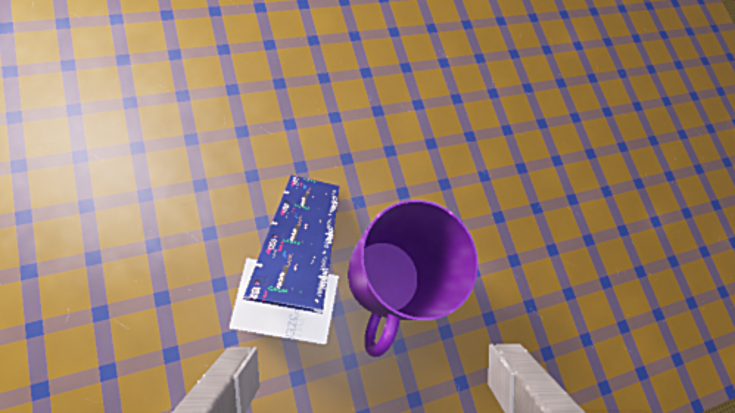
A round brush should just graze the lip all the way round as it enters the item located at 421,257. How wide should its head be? 8.6 centimeters.
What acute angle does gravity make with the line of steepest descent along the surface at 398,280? 90 deg.
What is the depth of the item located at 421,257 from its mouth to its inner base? 11.6 centimeters.
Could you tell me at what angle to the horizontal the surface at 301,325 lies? 0 deg.
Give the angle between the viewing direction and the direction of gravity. 21 deg.
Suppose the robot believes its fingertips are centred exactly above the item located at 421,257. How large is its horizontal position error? 8.5 centimeters.
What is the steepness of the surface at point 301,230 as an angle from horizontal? 40 deg.
